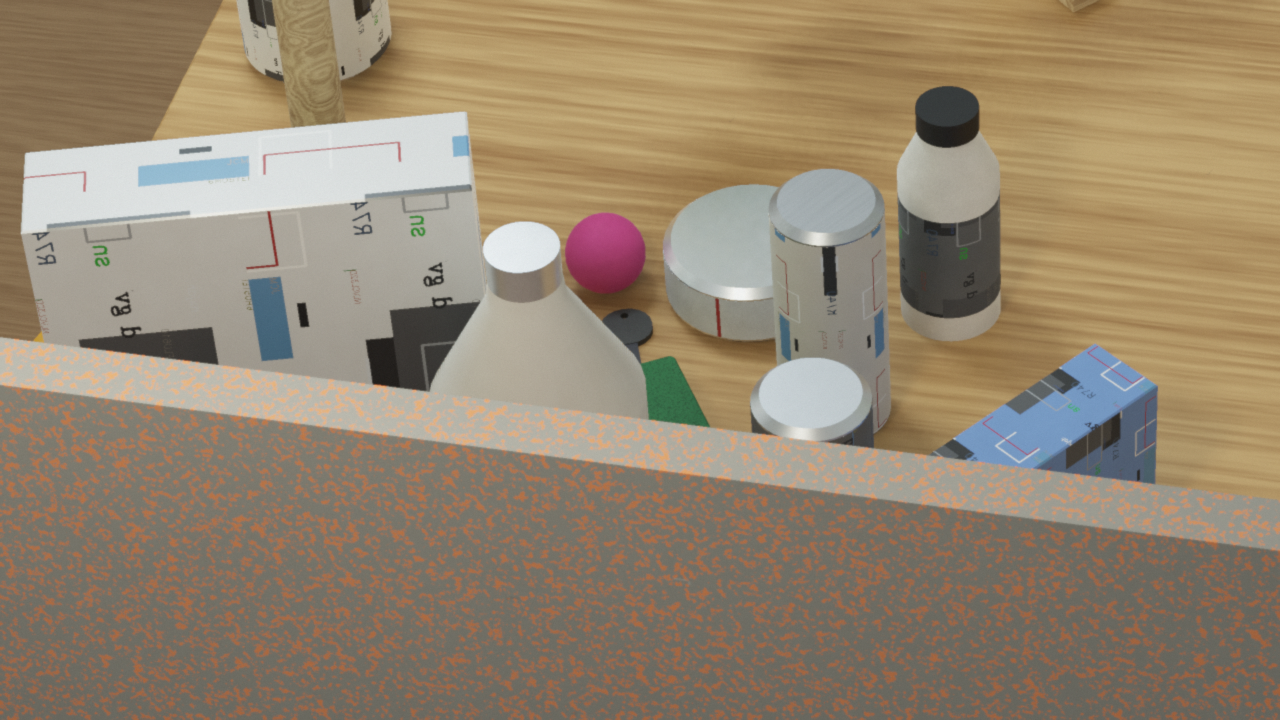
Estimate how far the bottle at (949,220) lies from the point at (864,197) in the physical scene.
0.08m

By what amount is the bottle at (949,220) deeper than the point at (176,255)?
0.29m

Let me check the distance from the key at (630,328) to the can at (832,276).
0.17m

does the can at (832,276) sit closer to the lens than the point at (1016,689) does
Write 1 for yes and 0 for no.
0

